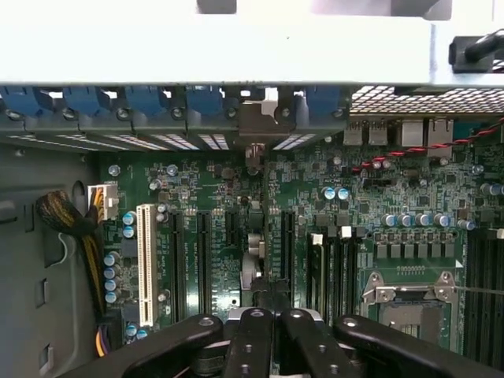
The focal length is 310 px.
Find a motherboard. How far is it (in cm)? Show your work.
Pixel: (365, 227)
Edges: (104, 231), (476, 242)
Size in pixels = sqrt((476 - 104)^2 + (242 - 231)^2) = 372 px
Actual size ≈ 27.8 cm
Distance from the camera = focal length * actual size / size in pixels = 310 * 27.8 / 372 = 23.2 cm
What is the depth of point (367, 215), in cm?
23.0
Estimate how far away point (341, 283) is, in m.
0.231
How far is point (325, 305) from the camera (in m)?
0.231
